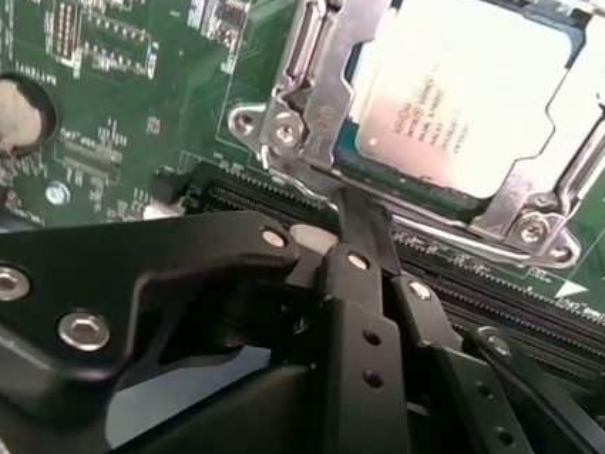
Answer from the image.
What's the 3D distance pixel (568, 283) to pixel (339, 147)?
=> The estimated distance from pixel (339, 147) to pixel (568, 283) is 7.7 cm.
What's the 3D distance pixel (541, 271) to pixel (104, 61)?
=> The estimated distance from pixel (104, 61) to pixel (541, 271) is 13.7 cm.
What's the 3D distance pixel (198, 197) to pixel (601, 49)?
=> The estimated distance from pixel (601, 49) to pixel (198, 197) is 10.6 cm.
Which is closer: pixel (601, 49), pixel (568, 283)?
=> From the camera's viewpoint, the closer of pixel (601, 49) and pixel (568, 283) is pixel (601, 49).
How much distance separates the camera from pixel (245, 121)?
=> The camera sees pixel (245, 121) at a depth of 16.0 cm.
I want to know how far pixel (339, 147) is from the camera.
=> The camera depth at pixel (339, 147) is 14.9 cm.
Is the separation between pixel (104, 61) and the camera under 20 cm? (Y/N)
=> Y
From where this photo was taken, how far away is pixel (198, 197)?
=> Along the camera's viewing axis, pixel (198, 197) is 15.9 cm out.
